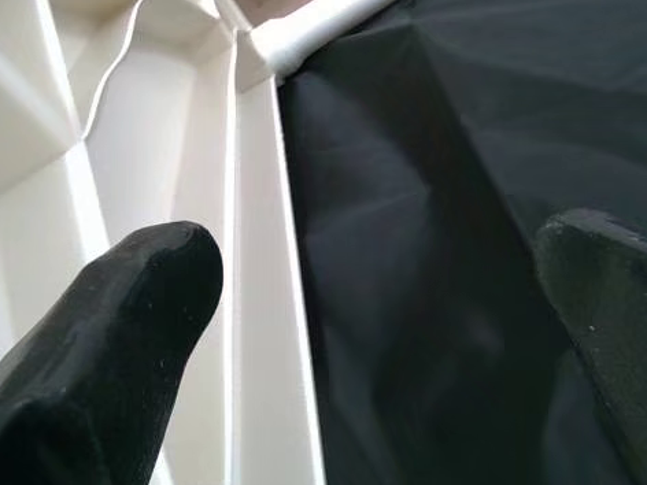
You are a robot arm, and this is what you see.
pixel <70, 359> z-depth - 61 millimetres
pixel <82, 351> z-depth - 62 millimetres
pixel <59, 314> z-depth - 67 millimetres
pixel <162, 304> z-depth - 79 millimetres
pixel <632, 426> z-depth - 77 millimetres
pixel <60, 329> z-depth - 65 millimetres
